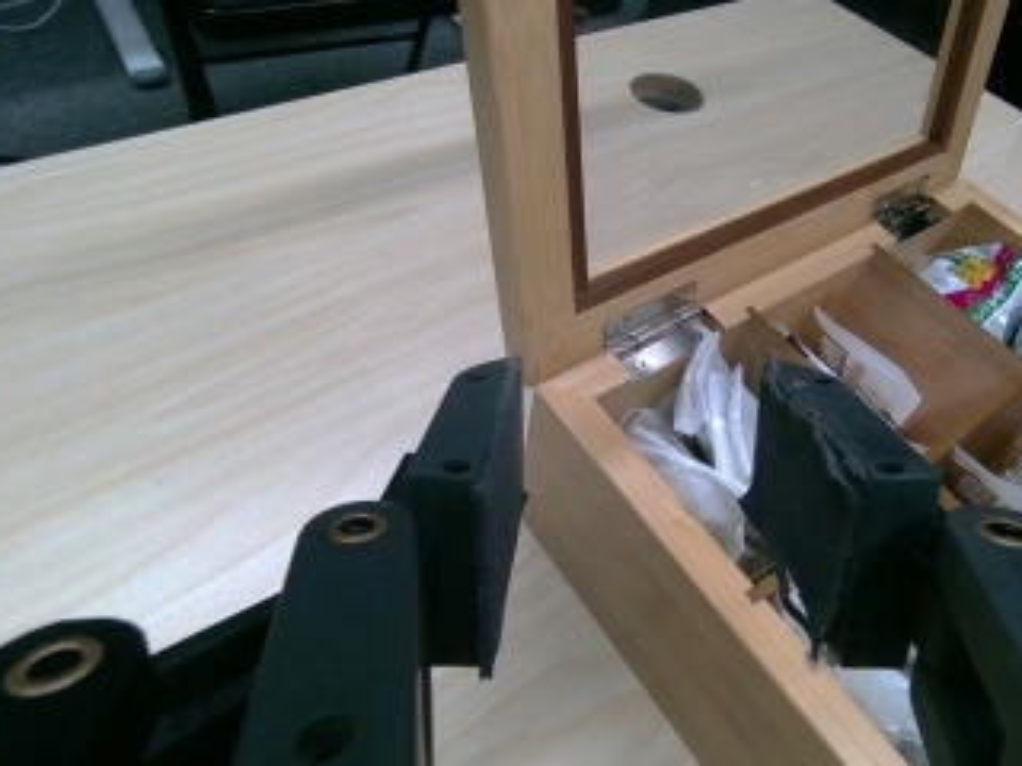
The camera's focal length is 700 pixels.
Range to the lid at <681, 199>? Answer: I'd say 8.5 in.
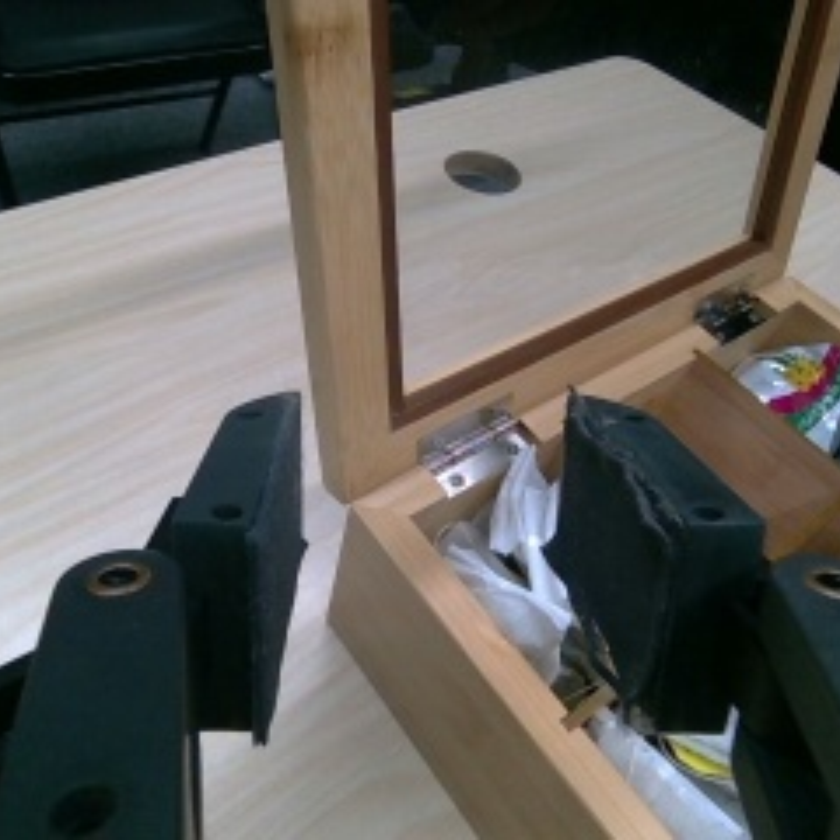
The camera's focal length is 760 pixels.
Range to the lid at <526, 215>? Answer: I'd say 8.8 in.
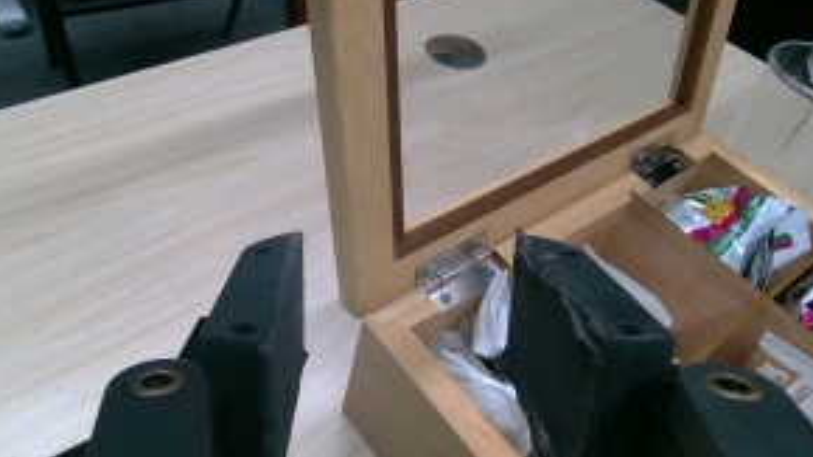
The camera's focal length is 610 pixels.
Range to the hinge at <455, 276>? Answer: I'd say 9.3 in.
